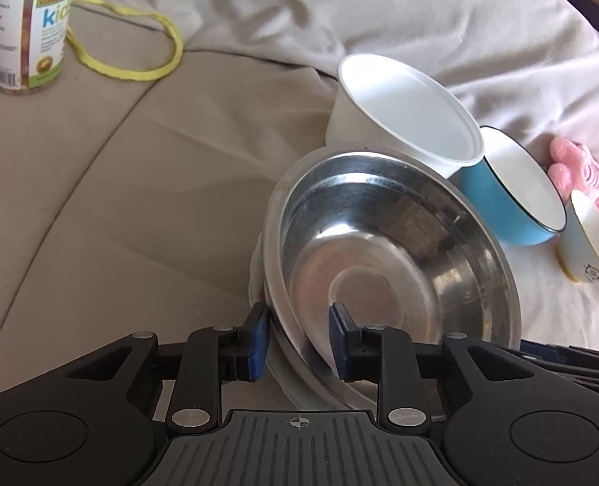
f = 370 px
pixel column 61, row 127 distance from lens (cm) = 25.8
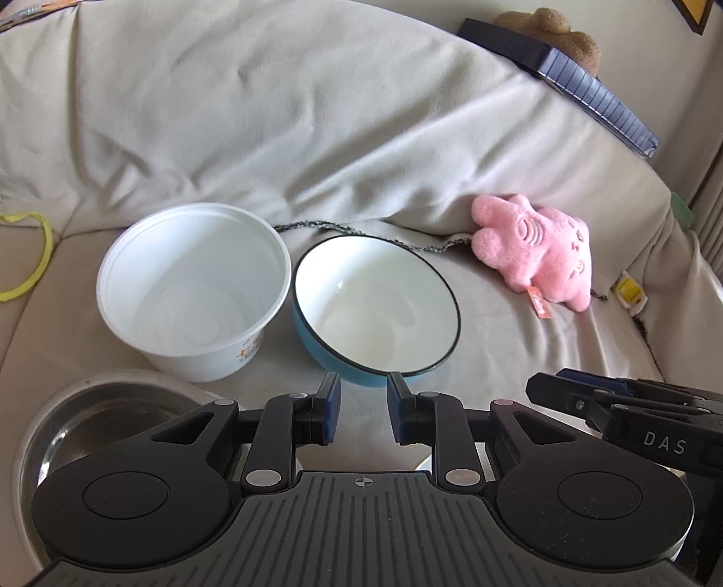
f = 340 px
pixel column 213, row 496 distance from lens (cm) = 5.2
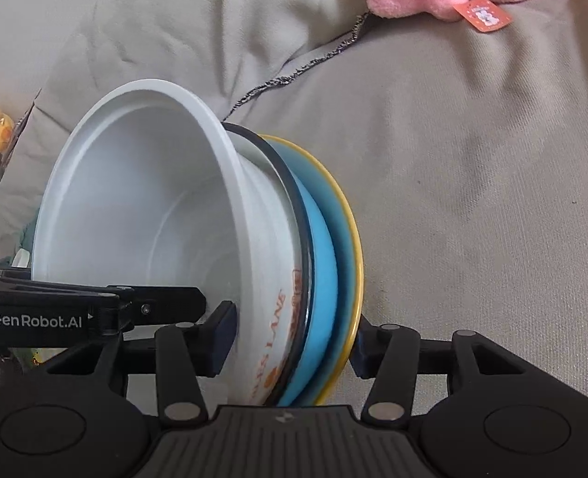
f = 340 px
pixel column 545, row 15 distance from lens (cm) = 19.8
